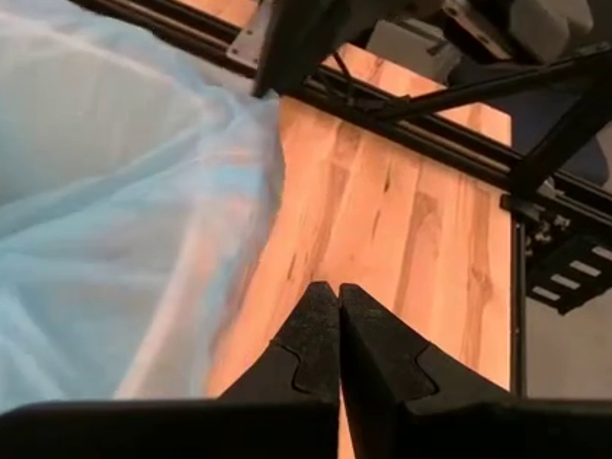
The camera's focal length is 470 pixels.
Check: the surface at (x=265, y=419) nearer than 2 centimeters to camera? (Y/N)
N.
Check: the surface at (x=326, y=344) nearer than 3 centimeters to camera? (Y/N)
N.
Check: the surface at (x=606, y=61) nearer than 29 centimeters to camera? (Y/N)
N.
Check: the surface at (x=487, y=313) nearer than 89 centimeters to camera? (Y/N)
Y.
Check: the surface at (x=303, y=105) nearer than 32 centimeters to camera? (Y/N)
N.
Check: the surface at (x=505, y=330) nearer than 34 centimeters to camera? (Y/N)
N.
